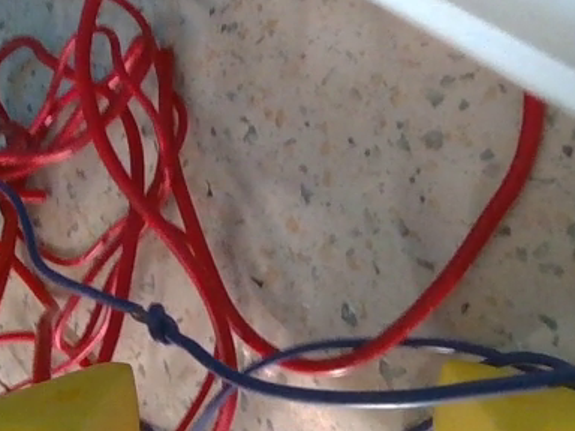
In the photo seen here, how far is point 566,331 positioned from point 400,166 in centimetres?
3.6

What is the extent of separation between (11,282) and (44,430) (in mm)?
97

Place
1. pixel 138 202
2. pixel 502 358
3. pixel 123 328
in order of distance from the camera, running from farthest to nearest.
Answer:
pixel 123 328, pixel 138 202, pixel 502 358

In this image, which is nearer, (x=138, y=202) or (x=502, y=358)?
(x=502, y=358)

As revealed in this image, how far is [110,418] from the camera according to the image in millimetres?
83

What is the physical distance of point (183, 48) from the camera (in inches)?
4.87

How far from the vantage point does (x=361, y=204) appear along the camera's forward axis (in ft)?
0.348

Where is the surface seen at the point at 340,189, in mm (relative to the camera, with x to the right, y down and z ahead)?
(10, -5, 108)

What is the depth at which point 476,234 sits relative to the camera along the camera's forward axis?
0.095m

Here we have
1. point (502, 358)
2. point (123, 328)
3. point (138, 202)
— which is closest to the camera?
point (502, 358)

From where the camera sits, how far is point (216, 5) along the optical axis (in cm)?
11.9

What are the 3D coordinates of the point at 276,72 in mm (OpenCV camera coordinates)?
(-2, -28, 113)

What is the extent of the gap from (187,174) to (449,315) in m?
0.060

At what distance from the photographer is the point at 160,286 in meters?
0.131

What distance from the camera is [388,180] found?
103 mm

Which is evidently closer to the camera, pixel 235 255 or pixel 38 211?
pixel 235 255

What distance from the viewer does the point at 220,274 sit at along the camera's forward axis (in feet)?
0.402

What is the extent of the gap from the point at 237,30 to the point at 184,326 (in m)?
0.064

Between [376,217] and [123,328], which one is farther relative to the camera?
[123,328]

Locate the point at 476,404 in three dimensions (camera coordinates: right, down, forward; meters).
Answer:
(0.025, 0.024, 0.078)

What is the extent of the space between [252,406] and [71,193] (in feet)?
0.222

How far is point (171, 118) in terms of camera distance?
12.1cm

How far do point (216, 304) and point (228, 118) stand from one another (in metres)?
0.037
